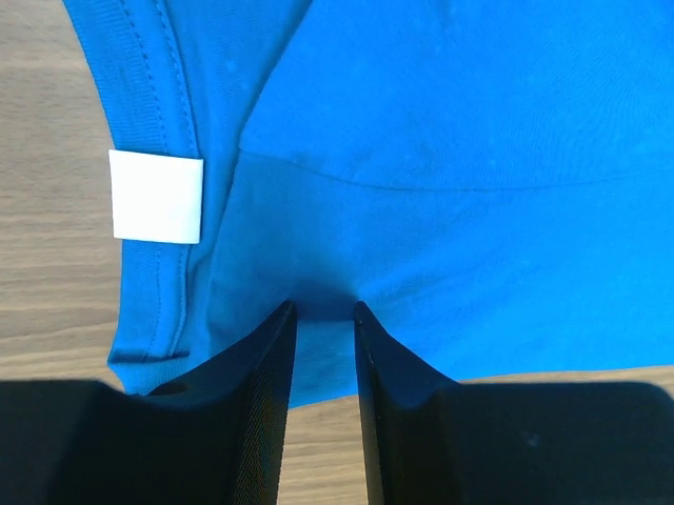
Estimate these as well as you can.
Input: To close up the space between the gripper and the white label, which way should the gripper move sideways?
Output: left
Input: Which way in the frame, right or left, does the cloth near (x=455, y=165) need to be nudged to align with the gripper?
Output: left
